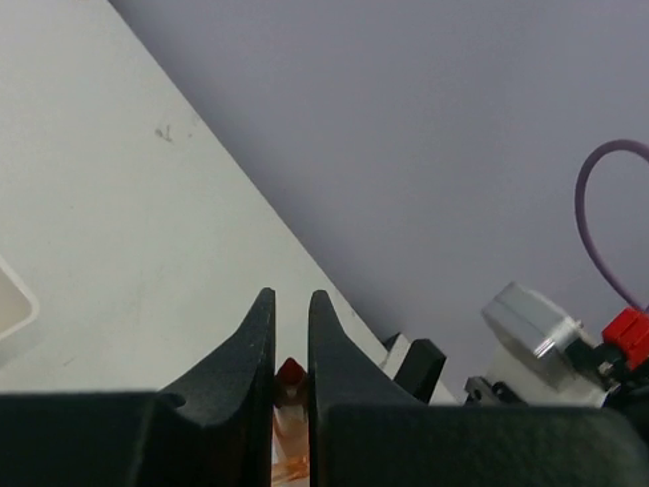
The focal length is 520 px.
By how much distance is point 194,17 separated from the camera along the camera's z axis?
0.759 m

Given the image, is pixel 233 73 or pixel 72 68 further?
pixel 233 73

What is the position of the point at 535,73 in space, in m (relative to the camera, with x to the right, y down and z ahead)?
(0.256, -0.206, 0.627)

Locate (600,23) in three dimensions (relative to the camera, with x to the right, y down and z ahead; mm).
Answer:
(314, -250, 584)

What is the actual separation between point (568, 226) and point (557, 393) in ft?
1.579

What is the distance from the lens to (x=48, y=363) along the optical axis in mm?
409

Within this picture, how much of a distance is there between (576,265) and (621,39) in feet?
0.923

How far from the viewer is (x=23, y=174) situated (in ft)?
1.593

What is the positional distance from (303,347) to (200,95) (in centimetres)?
42.4

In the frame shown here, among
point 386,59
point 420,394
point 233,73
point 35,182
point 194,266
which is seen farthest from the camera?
point 233,73

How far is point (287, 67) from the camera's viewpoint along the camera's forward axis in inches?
28.96

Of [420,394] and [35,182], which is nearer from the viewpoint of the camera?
[420,394]

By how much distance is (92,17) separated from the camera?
0.695 metres

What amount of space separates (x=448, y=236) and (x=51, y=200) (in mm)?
505

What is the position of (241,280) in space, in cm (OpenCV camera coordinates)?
(-10.2, 4.5, 63.4)

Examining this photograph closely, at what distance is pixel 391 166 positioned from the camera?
28.87 inches

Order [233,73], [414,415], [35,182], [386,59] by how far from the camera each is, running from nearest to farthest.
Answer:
[414,415] < [35,182] < [386,59] < [233,73]

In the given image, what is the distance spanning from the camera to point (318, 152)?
76.4 cm

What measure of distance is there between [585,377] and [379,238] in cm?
55.0

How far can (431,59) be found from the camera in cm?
66.5

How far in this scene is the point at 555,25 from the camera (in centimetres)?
60.2

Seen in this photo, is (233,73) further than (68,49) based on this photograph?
Yes

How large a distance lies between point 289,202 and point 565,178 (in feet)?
1.290
